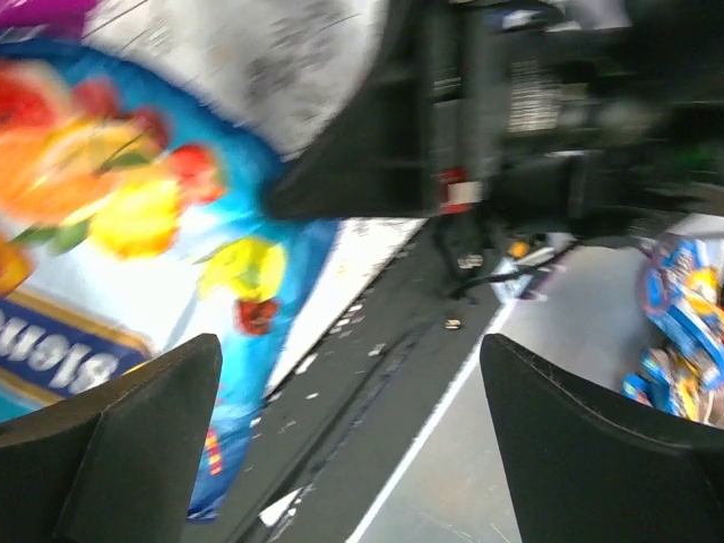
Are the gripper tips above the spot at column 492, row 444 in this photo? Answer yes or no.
yes
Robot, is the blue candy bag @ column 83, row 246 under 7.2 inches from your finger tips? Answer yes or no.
yes
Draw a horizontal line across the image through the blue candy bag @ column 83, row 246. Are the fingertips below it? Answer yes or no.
yes
